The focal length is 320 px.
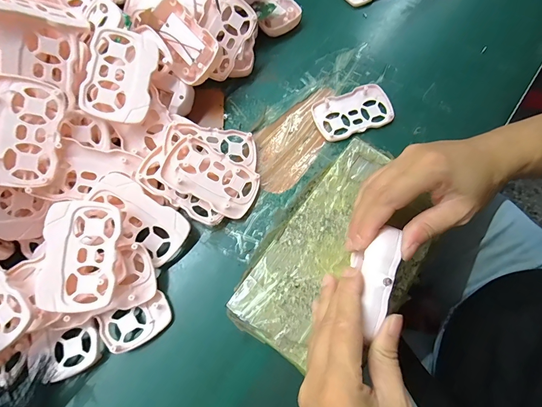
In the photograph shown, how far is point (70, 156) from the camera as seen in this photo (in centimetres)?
30.2

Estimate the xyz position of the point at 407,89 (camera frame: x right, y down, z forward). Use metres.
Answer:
(0.164, -0.136, 0.357)

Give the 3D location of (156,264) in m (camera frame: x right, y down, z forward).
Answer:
(-0.102, 0.056, 0.306)

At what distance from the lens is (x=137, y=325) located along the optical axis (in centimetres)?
29.4

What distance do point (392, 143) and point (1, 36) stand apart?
1.187 ft

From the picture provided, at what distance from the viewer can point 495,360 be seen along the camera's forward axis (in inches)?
10.96

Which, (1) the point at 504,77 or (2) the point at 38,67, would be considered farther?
(1) the point at 504,77

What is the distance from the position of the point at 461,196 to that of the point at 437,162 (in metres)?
0.03

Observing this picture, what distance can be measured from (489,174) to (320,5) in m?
0.33

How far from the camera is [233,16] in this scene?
34.9cm

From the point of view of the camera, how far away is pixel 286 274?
10.84 inches

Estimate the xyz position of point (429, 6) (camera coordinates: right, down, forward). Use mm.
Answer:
(212, -262, 393)

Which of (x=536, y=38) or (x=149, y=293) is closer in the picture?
(x=149, y=293)

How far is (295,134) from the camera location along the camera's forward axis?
35.3cm

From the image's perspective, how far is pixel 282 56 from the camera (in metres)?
0.39

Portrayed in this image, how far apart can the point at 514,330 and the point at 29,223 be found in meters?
0.46

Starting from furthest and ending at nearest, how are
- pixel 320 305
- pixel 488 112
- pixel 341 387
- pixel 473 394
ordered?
pixel 488 112 → pixel 473 394 → pixel 320 305 → pixel 341 387

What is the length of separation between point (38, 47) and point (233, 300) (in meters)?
0.28

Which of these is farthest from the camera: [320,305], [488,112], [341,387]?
[488,112]

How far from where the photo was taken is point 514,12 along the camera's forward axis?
0.38 m

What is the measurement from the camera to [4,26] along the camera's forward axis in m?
0.29

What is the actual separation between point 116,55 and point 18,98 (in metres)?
0.09

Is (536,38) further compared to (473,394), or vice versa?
(536,38)
